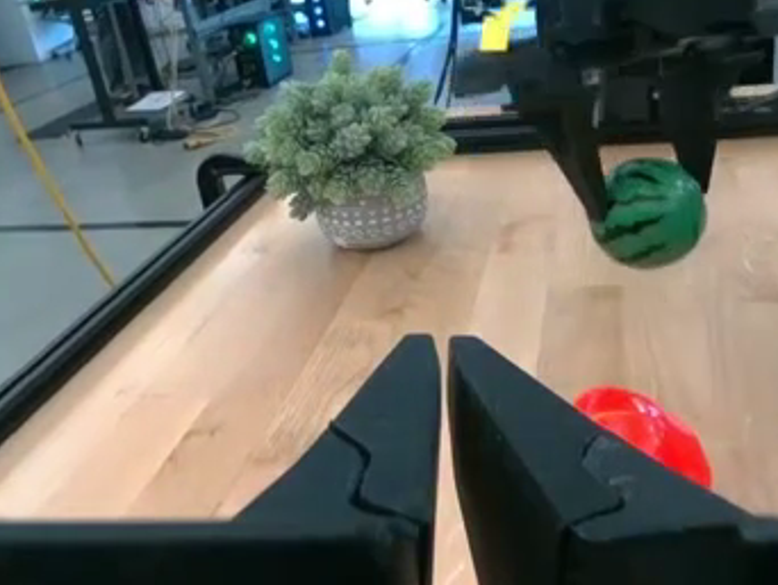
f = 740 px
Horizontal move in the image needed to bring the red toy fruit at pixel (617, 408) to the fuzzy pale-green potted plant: left.
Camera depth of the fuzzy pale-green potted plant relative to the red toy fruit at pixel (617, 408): farther.
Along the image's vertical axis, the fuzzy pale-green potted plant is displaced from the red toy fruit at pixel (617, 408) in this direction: up.
